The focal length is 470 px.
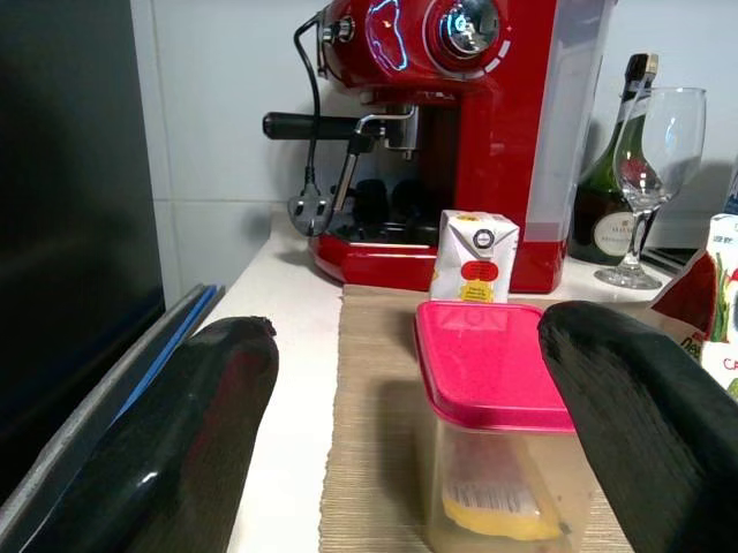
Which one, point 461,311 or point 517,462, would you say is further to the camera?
point 461,311

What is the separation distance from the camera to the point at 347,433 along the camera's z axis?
227 mm

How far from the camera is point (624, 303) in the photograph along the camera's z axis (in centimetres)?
44.9

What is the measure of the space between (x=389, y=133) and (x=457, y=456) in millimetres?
366

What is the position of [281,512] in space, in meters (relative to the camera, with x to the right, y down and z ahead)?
(-0.036, 0.090, 0.182)

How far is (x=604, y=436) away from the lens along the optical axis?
79 millimetres

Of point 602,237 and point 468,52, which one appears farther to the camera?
point 602,237

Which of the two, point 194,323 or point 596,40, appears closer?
point 596,40

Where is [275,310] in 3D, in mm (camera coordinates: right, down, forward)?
(-80, 24, 379)

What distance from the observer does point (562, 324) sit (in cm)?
9.2

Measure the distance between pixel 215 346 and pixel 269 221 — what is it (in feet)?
1.927

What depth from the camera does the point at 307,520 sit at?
17.8 cm

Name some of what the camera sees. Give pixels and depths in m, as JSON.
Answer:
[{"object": "red coffee machine", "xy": [461, 128], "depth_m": 0.419}, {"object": "pink-lidded tub", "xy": [498, 427], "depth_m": 0.146}, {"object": "small milk carton", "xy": [473, 257], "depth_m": 0.278}]

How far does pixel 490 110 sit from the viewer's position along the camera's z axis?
40.5 centimetres

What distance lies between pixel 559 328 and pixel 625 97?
0.549 metres

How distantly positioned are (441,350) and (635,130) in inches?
18.27

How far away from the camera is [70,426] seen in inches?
12.82

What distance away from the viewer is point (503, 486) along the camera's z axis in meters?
0.162
